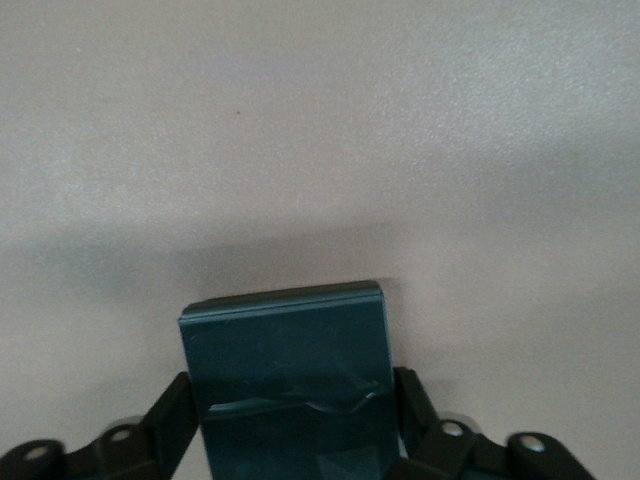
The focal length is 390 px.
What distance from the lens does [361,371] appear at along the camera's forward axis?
129 millimetres

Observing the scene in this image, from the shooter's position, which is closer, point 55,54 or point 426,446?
point 426,446

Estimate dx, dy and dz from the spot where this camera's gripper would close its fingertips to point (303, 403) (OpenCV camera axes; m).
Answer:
(0.004, -0.005, -0.033)

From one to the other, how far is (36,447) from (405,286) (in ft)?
0.388

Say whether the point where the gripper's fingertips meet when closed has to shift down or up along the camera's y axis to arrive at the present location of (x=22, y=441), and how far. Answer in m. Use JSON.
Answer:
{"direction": "down", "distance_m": 0.021}

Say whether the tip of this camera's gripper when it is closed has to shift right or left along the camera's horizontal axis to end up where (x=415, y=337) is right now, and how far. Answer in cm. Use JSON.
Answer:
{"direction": "right", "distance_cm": 4.5}

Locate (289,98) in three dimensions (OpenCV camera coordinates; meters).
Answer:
(-0.011, -0.049, 0.131)

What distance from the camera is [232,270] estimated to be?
141mm

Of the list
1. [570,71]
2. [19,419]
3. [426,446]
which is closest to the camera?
[426,446]

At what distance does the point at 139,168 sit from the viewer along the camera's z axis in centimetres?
13.7

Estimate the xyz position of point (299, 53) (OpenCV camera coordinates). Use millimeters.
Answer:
(-8, -63, 129)

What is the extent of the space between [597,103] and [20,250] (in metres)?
0.210

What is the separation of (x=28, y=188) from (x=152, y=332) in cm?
6.9

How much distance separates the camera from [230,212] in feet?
0.452

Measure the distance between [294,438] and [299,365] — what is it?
1.06 inches

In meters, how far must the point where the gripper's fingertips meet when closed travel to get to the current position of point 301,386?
0.035

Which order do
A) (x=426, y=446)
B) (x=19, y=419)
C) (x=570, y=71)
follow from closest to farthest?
(x=426, y=446) → (x=570, y=71) → (x=19, y=419)

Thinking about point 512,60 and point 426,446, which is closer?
point 426,446

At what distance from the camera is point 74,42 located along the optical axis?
13.1 cm

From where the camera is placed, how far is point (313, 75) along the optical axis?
0.130 meters

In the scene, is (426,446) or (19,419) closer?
(426,446)

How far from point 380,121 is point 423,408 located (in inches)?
3.73

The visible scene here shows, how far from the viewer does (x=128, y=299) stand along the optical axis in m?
0.144

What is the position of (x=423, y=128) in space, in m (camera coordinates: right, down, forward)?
(0.034, -0.038, 0.131)

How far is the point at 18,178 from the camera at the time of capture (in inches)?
5.48

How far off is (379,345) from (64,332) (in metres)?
0.120

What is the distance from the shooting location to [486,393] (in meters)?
0.144
